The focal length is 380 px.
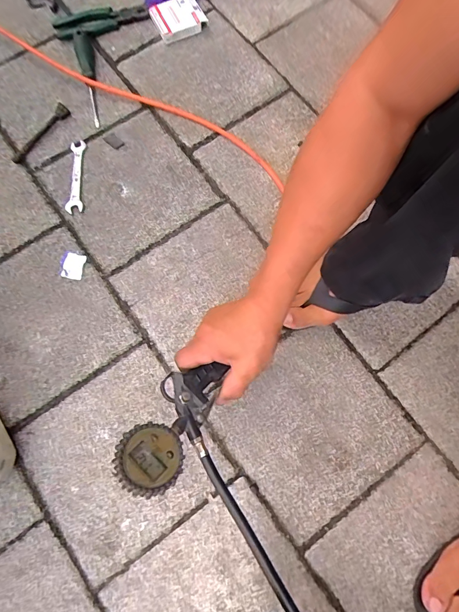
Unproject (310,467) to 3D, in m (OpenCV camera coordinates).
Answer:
(0.118, 0.236, 0.553)

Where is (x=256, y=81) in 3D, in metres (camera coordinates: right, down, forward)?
(0.053, -0.437, 0.737)

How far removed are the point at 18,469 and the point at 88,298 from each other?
0.867 ft

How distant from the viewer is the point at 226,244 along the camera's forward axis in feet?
2.106

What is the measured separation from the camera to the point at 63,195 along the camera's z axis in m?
0.656

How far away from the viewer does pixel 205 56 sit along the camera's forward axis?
74.5cm

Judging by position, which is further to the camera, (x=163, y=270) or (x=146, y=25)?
(x=146, y=25)

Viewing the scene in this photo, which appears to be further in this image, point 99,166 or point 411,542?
point 99,166

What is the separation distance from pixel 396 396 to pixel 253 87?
2.038ft

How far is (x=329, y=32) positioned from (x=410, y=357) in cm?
66.7

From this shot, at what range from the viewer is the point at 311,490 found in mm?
544

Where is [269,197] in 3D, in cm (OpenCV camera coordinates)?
(7.0, -19.3, 67.1)

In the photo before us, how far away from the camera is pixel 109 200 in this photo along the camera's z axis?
0.657 meters

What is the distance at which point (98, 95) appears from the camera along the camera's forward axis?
69.7 centimetres

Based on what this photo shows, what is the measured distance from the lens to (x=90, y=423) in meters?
0.561

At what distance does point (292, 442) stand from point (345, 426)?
8.5cm

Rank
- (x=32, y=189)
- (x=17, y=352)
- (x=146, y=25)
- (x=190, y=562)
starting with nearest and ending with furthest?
(x=190, y=562)
(x=17, y=352)
(x=32, y=189)
(x=146, y=25)

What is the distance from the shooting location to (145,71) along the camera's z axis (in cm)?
72.2

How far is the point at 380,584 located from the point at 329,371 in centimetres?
29.0

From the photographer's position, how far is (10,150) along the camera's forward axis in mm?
664

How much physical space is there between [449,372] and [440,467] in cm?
14.3

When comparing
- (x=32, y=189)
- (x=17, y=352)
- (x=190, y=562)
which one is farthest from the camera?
(x=32, y=189)

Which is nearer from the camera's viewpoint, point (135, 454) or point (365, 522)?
point (135, 454)
